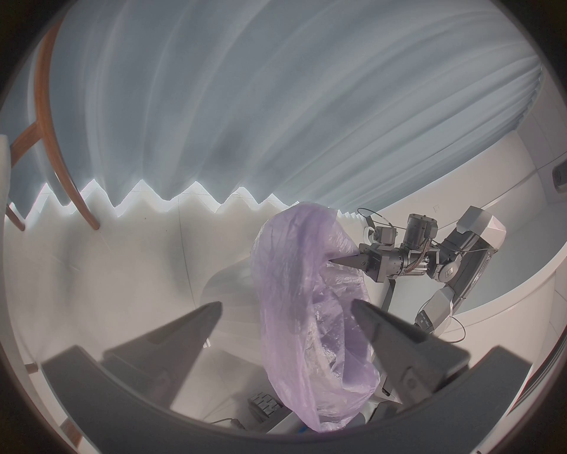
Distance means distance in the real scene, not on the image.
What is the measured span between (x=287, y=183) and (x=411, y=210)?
1.983 m

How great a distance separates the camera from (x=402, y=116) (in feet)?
1.413

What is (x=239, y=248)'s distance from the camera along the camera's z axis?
65.4 centimetres

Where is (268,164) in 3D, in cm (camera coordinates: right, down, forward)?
(-6.6, -28.6, 66.6)

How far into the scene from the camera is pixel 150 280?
369mm

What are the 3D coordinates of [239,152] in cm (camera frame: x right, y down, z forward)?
(-15.5, -26.7, 50.2)

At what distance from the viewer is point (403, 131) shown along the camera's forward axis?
20.50 inches

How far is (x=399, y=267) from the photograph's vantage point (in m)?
0.244

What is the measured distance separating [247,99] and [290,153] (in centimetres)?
31.5

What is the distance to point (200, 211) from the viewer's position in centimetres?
58.4

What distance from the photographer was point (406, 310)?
126.6 cm

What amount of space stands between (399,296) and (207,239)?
2.083m

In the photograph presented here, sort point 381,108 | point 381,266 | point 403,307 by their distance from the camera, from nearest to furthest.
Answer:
point 381,266 < point 381,108 < point 403,307

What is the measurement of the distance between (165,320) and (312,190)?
898mm

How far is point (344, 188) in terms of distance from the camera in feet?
3.242

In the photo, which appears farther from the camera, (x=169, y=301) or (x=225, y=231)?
(x=225, y=231)

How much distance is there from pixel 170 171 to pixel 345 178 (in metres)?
0.850

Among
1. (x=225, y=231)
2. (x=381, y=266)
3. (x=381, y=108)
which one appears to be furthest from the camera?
(x=225, y=231)

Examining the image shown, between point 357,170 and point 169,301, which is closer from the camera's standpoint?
point 169,301

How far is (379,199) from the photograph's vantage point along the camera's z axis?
4.684 feet

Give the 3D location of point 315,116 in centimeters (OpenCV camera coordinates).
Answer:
(11.4, -39.4, 46.9)

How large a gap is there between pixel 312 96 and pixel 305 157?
0.293 meters

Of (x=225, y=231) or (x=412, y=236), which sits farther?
(x=225, y=231)
